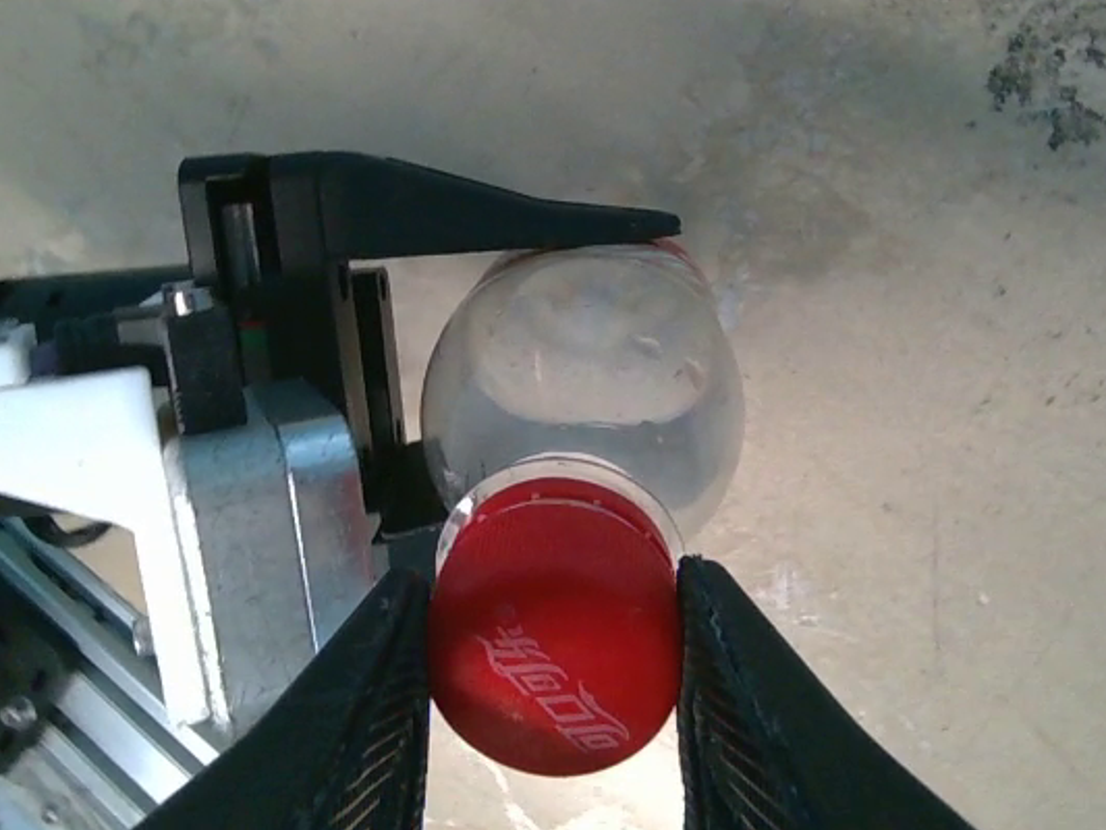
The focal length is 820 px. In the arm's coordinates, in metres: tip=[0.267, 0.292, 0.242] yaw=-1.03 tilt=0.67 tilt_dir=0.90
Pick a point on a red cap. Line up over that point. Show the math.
Red cap: pixel (555, 623)
Going straight down, the gripper lands at: (556, 606)
Error right in the picture ≈ 0.002 m
Error up in the picture ≈ 0.000 m
Picture right, in the arm's axes = (cos(yaw), sin(yaw)) = (cos(-1.03), sin(-1.03)) = (0.515, -0.857)
Picture up, in the arm's axes = (-sin(yaw), cos(yaw)) = (0.857, 0.515)
Move = error right × picture right + error up × picture up = 0.002 × (0.515, -0.857) + 0.000 × (0.857, 0.515) = (0.001, -0.002) m
New position = tip + move = (0.267, 0.292) + (0.001, -0.002) = (0.268, 0.290) m
Length of the move = √(0.001² + (-0.002)²) = 0.002 m
Already lined up (within 0.02 m)? 0.002 < 0.02, so yes
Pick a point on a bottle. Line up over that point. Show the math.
Bottle: pixel (582, 416)
Going straight down, the gripper lands at: (556, 606)
Error right in the picture ≈ -0.012 m (measured parallel to the ground, though from here the point appears right of the landing spot)
Error up in the picture ≈ 0.023 m
Picture right, in the arm's axes = (cos(yaw), sin(yaw)) = (cos(-1.03), sin(-1.03)) = (0.515, -0.857)
Picture up, in the arm's axes = (-sin(yaw), cos(yaw)) = (0.857, 0.515)
Move = error right × picture right + error up × picture up = -0.012 × (0.515, -0.857) + 0.023 × (0.857, 0.515) = (0.014, 0.022) m
New position = tip + move = (0.267, 0.292) + (0.014, 0.022) = (0.281, 0.314) m
Length of the move = √(0.014² + 0.022²) = 0.026 m
Already lined up (within 0.02 m)? 0.026 ≥ 0.02, so no
